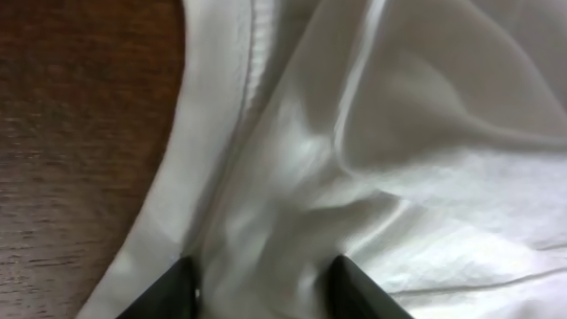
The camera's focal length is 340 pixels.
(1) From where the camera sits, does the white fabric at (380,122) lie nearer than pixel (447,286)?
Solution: Yep.
